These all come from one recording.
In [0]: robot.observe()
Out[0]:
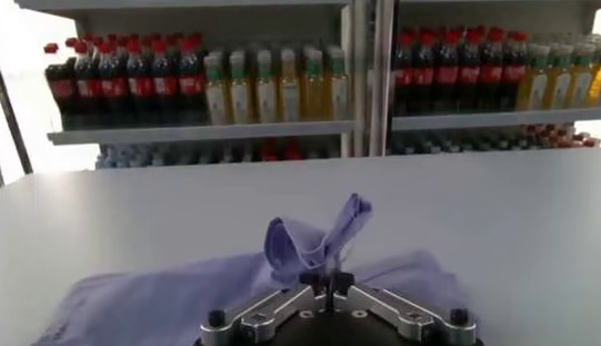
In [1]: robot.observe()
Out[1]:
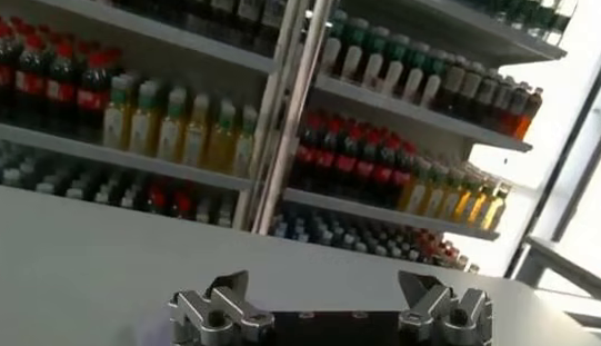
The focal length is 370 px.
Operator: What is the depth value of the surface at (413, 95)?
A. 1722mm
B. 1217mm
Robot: B
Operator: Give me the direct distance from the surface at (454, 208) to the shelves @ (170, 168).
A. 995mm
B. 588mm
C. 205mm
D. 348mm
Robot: A
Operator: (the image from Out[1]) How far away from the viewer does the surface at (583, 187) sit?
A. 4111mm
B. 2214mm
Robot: B
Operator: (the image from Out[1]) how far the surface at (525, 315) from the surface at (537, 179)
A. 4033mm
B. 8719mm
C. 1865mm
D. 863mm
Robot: C
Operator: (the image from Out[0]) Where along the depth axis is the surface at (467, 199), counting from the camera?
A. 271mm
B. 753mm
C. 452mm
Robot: C
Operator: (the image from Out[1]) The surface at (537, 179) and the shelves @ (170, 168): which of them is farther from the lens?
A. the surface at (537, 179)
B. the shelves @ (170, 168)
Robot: A
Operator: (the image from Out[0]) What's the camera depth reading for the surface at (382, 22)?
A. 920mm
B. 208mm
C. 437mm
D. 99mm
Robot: A
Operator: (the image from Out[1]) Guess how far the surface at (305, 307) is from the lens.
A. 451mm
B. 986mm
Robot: A
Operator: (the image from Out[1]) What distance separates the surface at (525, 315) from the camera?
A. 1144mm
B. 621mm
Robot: B
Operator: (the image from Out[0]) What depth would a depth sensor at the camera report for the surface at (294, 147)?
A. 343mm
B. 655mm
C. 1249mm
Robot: C
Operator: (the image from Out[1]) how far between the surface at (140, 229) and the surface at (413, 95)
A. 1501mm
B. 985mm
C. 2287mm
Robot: B
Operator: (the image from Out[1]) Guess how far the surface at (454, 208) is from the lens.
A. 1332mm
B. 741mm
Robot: A
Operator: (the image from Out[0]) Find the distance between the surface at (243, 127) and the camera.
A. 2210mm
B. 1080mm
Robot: B
